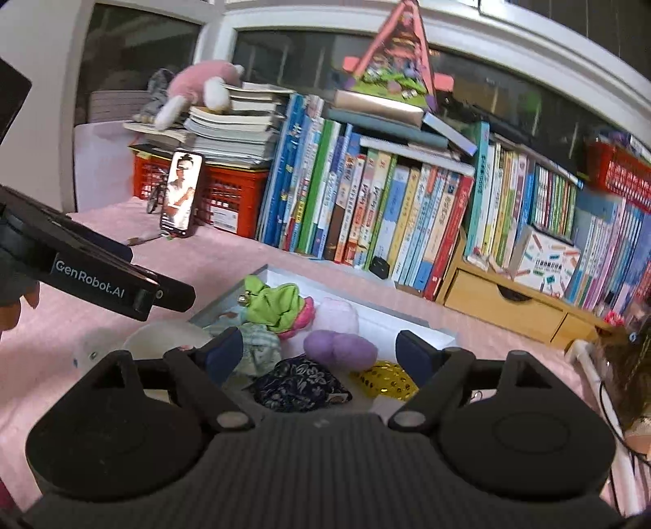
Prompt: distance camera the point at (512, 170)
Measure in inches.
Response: ~17.8 in

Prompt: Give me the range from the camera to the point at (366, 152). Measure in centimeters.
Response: ~50.9 cm

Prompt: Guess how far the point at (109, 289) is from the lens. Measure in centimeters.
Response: ~12.1 cm

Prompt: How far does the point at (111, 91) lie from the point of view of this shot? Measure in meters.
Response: ~0.492 m

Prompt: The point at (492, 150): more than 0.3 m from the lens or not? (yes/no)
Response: yes

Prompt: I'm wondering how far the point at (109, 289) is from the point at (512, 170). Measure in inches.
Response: ~22.9 in

